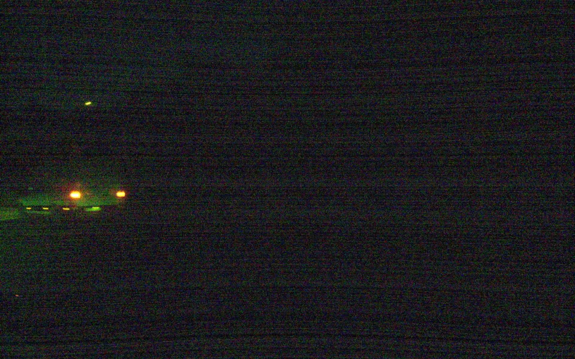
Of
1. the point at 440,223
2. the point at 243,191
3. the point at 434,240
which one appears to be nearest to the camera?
the point at 434,240

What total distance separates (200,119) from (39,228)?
705 inches

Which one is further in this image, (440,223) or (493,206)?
(493,206)

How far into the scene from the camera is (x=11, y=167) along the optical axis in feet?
151

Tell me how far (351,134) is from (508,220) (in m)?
10.1

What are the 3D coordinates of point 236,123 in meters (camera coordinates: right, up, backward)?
(-4.23, 4.94, -24.38)

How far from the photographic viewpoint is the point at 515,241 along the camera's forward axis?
332 inches

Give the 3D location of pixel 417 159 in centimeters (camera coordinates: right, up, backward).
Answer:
(648, 124, -1467)

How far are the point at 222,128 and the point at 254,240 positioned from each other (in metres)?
18.9

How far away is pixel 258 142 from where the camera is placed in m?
23.0

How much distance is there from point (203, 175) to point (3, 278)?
19.0 meters

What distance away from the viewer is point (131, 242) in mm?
8248

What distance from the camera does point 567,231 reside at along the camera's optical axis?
30.9 ft

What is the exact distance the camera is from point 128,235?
9388 mm

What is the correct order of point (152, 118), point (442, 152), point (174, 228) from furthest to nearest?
1. point (152, 118)
2. point (442, 152)
3. point (174, 228)

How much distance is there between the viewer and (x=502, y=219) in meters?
10.2

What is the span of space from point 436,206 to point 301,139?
10.3 meters

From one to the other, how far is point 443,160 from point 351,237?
8.03 metres

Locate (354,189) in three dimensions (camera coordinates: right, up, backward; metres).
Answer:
(3.93, -0.25, -17.26)

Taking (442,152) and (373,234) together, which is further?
(442,152)

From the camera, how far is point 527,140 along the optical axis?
12941mm

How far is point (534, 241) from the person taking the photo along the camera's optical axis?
856cm
